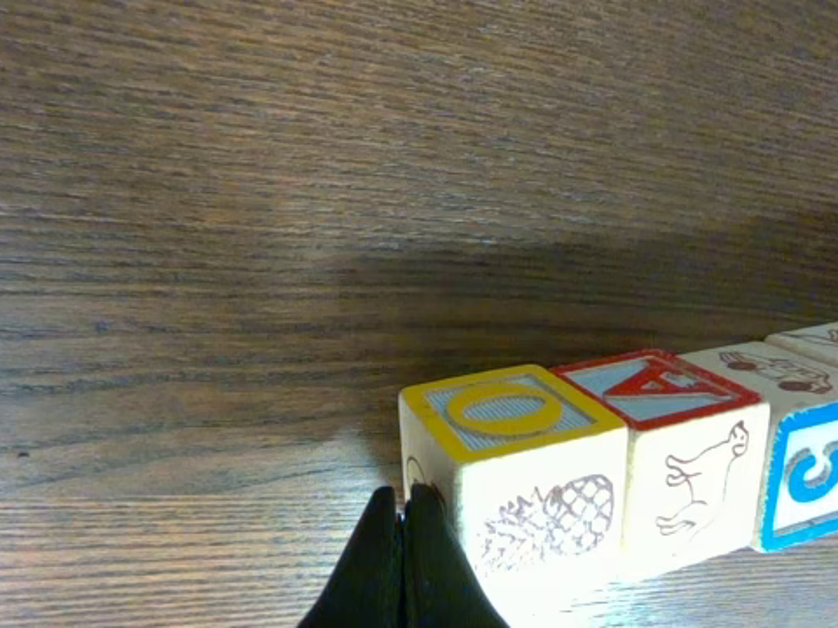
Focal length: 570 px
> How far is it, along the gripper's heading, from the fingertips to the cube at 831,407? A rough figure will do.
Looks like 15mm.
> What left/right and up/down correction puts the pale wooden block at 695,419 dead ahead of the jaws? A rough figure will do.
That's 49mm to the right and 15mm up.
> To point the jaws dead-on at the cube at 831,407, how much should they move horizontally and vertically in the end effector's frame? A rough figure will do.
Jog 79mm to the right and 11mm up.
> Determine the axial distance between the fingertips and the pale wooden block at 695,419. A rough figure will do.
6mm along the approach axis.
